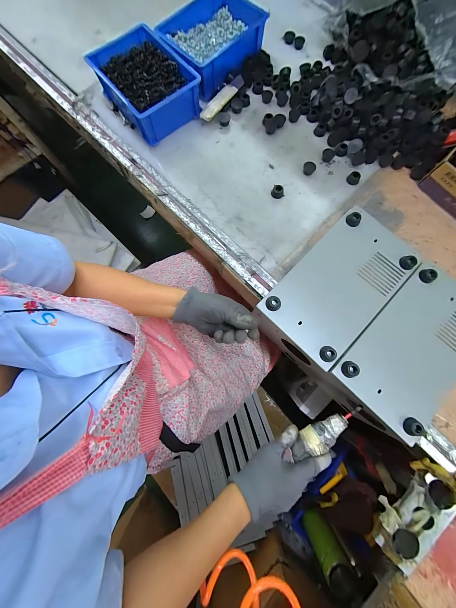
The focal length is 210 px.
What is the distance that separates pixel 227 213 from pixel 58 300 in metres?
0.32

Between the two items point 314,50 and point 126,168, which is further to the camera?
point 314,50

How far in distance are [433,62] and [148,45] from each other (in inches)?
20.93

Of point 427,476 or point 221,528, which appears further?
point 427,476

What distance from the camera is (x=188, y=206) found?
0.42 metres

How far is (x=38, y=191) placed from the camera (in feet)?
3.37

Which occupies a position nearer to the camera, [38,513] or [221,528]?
[38,513]

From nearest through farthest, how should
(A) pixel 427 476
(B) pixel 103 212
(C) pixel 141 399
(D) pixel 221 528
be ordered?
(C) pixel 141 399, (D) pixel 221 528, (A) pixel 427 476, (B) pixel 103 212

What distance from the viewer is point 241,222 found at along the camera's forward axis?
1.362ft

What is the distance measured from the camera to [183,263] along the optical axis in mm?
495

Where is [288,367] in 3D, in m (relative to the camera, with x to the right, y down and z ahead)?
(0.221, 0.231, 0.782)

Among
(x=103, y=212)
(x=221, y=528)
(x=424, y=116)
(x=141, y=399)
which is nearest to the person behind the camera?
(x=141, y=399)

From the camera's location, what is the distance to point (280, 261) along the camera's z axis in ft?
1.30

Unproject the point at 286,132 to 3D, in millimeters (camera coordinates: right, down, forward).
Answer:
(124, -361, 452)

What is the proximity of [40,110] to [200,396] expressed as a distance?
1388 mm

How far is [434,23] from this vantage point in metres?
0.38

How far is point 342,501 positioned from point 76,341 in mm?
799

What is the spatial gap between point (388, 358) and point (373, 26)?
64.1 centimetres

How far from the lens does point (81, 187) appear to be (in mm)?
1113

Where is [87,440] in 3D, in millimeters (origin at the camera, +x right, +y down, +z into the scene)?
(-110, 107, 168)

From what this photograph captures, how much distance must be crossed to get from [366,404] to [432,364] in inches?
5.03

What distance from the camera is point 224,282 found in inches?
19.69

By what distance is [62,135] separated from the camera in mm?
1018
